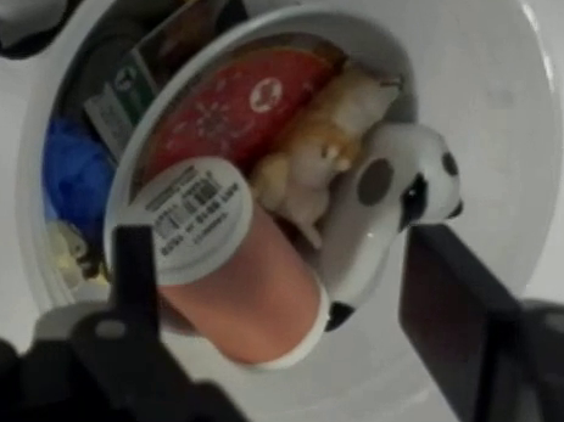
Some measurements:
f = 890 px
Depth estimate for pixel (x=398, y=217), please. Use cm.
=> The depth is 20.9 cm.
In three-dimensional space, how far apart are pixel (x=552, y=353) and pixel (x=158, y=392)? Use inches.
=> My estimate is 2.1 in.
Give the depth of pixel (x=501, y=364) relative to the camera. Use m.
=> Around 0.138 m.
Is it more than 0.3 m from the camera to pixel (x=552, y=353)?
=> no
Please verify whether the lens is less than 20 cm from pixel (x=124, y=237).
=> yes
